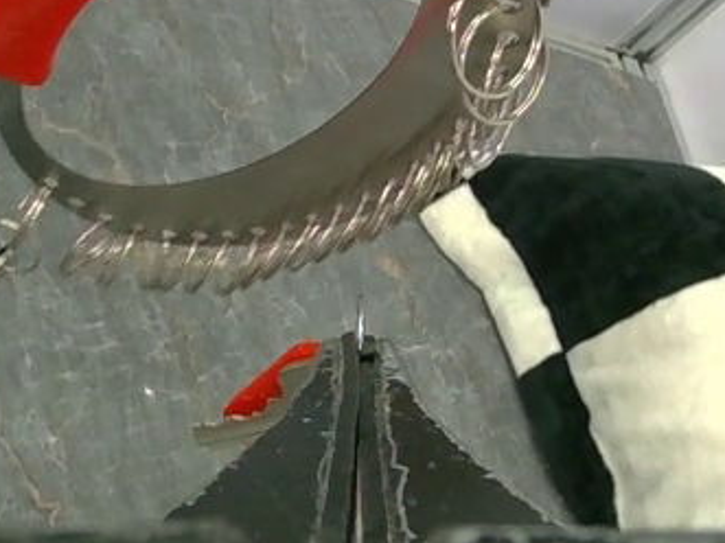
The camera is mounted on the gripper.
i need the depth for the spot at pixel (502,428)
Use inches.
Looks like 24.8 inches.

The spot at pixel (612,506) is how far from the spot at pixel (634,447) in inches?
Looks like 1.7 inches.

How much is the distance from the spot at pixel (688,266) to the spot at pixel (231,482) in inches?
I get 20.6 inches.

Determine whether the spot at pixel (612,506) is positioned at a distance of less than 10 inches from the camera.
No

